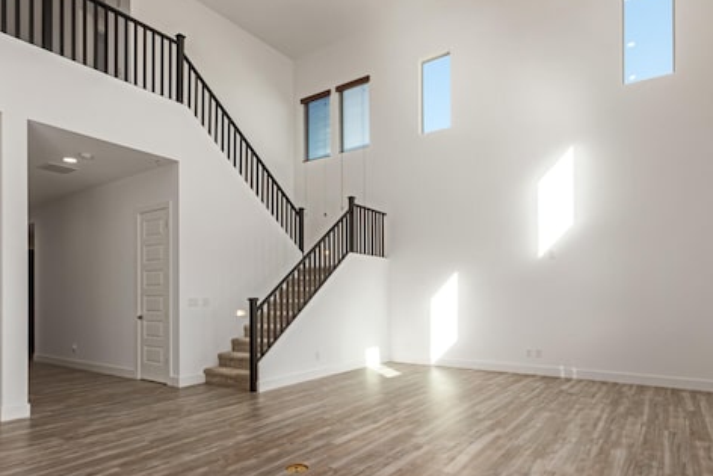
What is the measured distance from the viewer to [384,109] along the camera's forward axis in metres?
8.96

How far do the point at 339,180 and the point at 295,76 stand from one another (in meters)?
2.70

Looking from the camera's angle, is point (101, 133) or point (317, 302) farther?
point (317, 302)

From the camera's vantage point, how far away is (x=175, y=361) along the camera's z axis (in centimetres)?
609

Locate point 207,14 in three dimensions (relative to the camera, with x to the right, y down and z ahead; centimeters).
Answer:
(-263, -392, 853)

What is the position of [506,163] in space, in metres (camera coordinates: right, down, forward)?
(2.25, -1.11, 7.53)

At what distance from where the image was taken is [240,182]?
7.19 metres

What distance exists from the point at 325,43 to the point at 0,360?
7.91m

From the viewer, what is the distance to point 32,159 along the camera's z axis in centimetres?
587

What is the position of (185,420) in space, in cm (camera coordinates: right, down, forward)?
(-164, 174, 445)

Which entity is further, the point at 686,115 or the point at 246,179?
the point at 246,179

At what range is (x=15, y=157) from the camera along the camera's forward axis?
4.62 m

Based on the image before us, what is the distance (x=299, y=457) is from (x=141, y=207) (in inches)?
182

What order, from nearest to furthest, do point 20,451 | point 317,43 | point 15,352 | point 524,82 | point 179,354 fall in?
point 20,451, point 15,352, point 179,354, point 524,82, point 317,43

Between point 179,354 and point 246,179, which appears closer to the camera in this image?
point 179,354

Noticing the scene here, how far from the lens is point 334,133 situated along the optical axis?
956cm

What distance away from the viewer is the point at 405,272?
8.35 metres

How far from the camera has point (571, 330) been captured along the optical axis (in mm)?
6805

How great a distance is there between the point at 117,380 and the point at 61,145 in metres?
3.26

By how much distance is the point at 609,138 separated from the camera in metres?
6.76

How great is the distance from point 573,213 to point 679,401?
8.64 feet

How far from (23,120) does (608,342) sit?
7.32m

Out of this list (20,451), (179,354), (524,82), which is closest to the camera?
(20,451)
